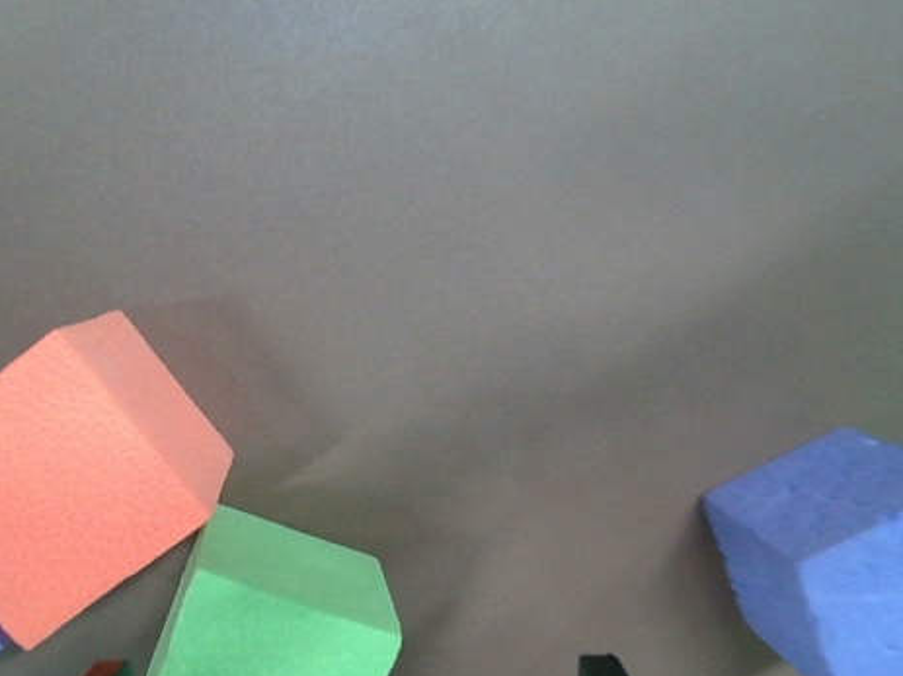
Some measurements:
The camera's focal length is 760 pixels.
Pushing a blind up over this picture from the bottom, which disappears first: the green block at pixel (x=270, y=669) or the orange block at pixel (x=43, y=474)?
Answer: the green block
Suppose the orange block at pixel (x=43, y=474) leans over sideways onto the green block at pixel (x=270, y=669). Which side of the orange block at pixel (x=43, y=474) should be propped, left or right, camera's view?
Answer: right
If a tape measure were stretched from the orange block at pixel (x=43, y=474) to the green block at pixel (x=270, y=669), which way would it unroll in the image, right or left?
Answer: right
